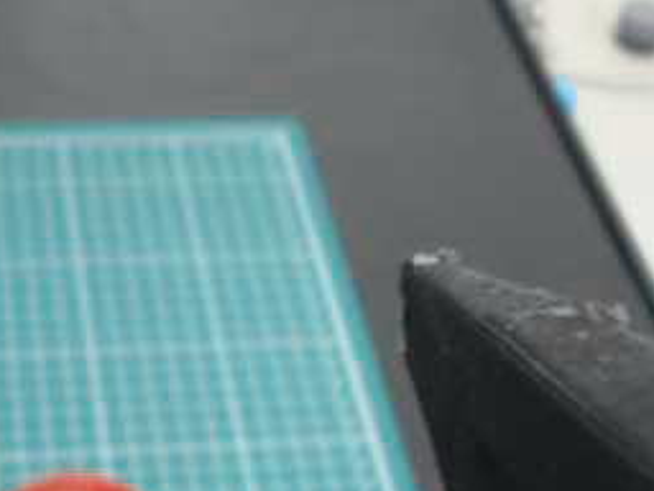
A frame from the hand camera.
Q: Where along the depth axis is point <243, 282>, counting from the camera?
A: I'd say 25.5 in.
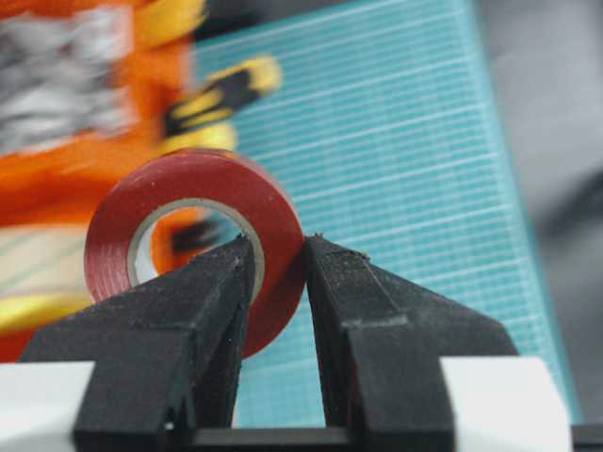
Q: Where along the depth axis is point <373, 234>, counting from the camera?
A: I'd say 21.9 in.
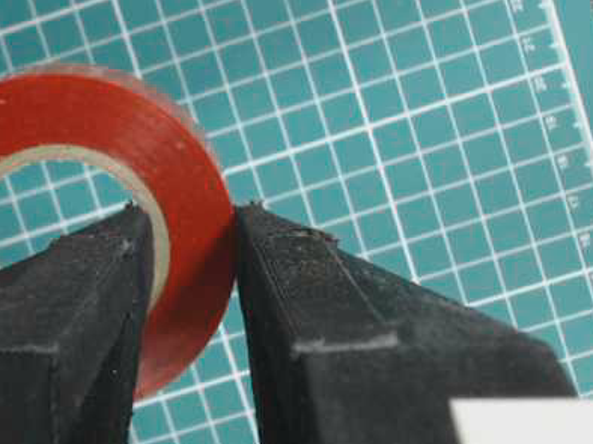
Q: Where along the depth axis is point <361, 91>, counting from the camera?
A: I'd say 9.2 in.
